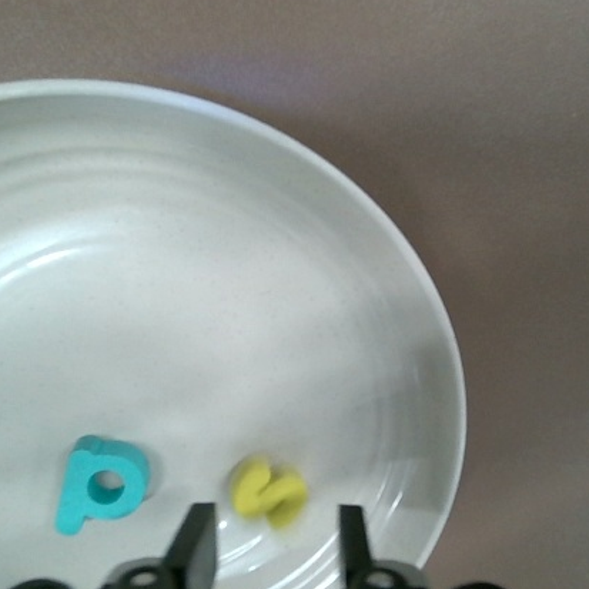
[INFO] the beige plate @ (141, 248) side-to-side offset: 0.037 m left
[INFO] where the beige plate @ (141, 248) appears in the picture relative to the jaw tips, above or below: above
